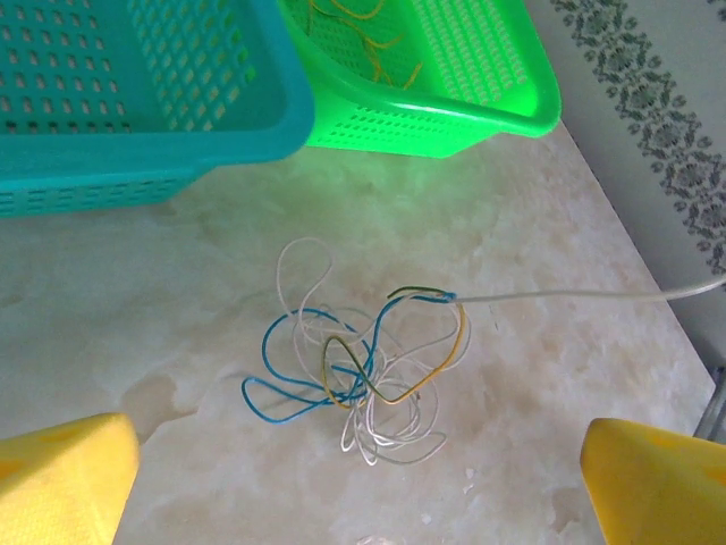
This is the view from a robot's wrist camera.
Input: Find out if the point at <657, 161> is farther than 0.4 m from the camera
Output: Yes.
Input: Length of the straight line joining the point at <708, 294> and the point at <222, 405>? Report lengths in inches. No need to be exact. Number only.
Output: 26
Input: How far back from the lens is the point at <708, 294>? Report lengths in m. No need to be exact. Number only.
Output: 0.59
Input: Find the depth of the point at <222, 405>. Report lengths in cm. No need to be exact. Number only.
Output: 23
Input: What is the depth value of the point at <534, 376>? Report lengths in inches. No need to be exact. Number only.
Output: 15
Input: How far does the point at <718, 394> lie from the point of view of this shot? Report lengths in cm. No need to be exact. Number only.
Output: 54
